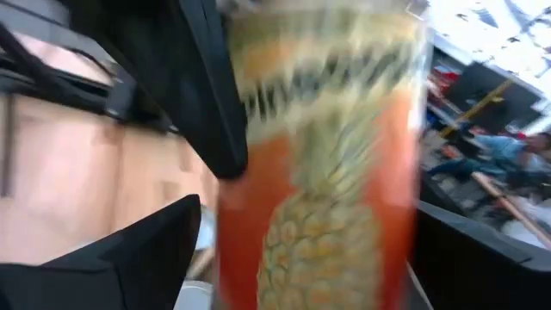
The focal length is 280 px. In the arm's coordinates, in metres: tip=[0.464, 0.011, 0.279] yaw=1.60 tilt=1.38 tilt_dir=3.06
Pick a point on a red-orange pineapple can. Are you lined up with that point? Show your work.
Red-orange pineapple can: at (318, 172)
Spot straight below the gripper: (300, 203)
Gap right in the picture ~ -0.010 m (measured parallel to the ground, though from here the point appears right of the landing spot)
Gap up in the picture ~ -0.015 m (measured parallel to the ground, though from here the point appears above the landing spot)
Picture right, in the arm's axes = (cos(yaw), sin(yaw)) = (cos(1.60), sin(1.60)) = (-0.029, 1.000)
Picture up, in the arm's axes = (-sin(yaw), cos(yaw)) = (-1.000, -0.029)
Move = gap right * picture right + gap up * picture up = -0.010 * (-0.029, 1.000) + (-0.015) * (-1.000, -0.029) = (0.015, -0.010) m
Target = tip + move = (0.464, 0.011) + (0.015, -0.010) = (0.479, 0.001) m
Distance to move = sqrt(0.015**2 + (-0.010)**2) = 0.018 m
Lined up (within 0.02 m)? 0.018 < 0.02, so yes
